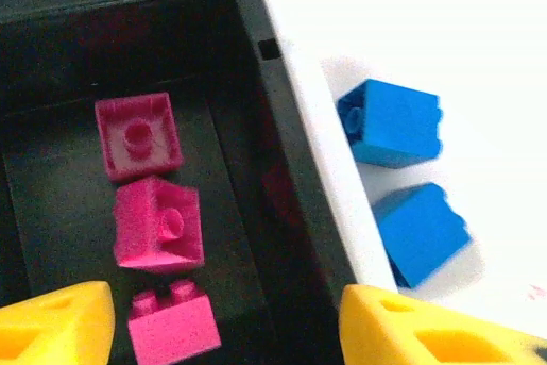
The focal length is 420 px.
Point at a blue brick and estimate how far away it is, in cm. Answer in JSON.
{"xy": [390, 121], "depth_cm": 19.1}
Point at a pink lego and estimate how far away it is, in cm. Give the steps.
Position in the image: (172, 330)
Edge pixels: (131, 337), (211, 311)
Apparent size = √((211 − 131)² + (337 − 311)²) = 84 px
Real size ≈ 3.1 cm
Depth = focal length × real size / apparent size = 420 × 3.1 / 84 = 15.5 cm
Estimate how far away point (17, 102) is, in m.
0.180
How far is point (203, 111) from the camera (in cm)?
20.7
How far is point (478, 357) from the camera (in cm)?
6.8
